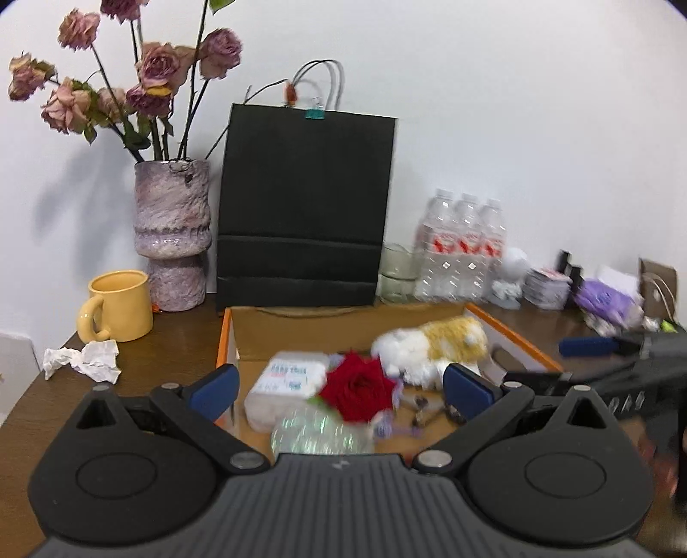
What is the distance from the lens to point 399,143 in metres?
0.560

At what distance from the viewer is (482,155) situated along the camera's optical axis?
0.597 meters

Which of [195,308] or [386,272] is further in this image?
[386,272]

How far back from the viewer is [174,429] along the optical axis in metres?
0.071

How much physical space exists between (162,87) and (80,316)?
0.295 m

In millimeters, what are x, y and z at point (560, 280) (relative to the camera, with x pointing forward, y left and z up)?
(659, -539, 17)

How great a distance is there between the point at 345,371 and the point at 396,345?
12.2cm

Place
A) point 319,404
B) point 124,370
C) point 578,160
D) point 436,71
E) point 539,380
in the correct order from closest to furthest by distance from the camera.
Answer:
1. point 539,380
2. point 319,404
3. point 124,370
4. point 436,71
5. point 578,160

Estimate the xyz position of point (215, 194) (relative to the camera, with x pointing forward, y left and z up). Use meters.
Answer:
(0.498, 0.214, 0.157)

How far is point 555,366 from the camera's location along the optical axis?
0.281m

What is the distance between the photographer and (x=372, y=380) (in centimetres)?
23.9

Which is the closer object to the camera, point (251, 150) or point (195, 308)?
point (251, 150)

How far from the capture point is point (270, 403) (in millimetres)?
246

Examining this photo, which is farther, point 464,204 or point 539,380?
point 464,204

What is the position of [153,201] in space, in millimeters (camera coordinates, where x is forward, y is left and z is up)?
(393, 270, 123)

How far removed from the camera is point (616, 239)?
76.9 cm

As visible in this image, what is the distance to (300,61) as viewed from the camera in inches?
18.49

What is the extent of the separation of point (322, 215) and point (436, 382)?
0.285 m

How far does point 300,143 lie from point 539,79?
63.5cm

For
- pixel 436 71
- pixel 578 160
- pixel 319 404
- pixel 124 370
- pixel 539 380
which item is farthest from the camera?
pixel 578 160

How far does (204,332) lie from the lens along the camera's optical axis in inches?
16.87

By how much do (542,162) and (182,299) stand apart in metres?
0.825

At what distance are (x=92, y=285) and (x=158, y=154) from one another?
0.695 ft
